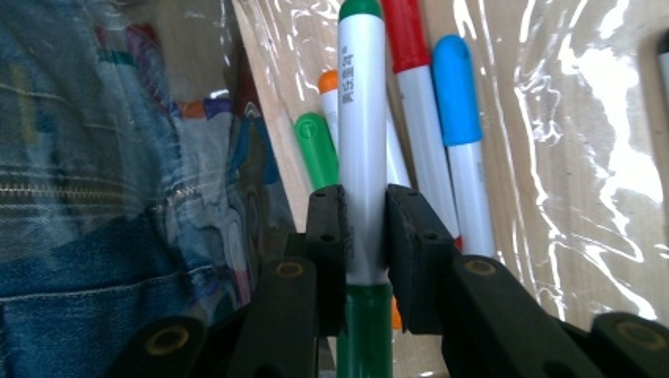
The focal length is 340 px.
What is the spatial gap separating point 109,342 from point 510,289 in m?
0.21

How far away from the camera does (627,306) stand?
167 millimetres

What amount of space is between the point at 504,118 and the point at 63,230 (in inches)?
8.66

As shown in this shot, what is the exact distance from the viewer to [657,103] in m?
0.15

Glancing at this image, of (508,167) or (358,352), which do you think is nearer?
(358,352)

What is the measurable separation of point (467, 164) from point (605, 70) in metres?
0.07

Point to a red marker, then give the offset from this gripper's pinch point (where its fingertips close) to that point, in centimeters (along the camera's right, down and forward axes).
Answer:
(411, 48), offset (2.5, -6.9, 3.8)

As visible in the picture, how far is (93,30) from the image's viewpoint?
0.21m

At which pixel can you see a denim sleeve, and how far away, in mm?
[78, 290], 174 mm

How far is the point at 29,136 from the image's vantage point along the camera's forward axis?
0.538 ft

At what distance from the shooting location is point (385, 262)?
0.10 meters

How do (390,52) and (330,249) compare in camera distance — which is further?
(390,52)

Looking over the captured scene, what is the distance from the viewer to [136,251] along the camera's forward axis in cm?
20.1

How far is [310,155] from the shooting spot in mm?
167

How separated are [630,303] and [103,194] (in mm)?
278

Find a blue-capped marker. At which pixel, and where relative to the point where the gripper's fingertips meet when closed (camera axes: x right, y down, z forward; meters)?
(458, 87), offset (0.045, -0.051, 0.036)

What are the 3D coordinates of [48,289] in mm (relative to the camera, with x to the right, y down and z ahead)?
(-138, 49, 165)

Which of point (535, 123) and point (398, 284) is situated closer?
point (398, 284)

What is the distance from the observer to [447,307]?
7.4 cm

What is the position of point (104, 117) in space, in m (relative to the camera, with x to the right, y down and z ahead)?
(-0.137, -0.043, 0.204)
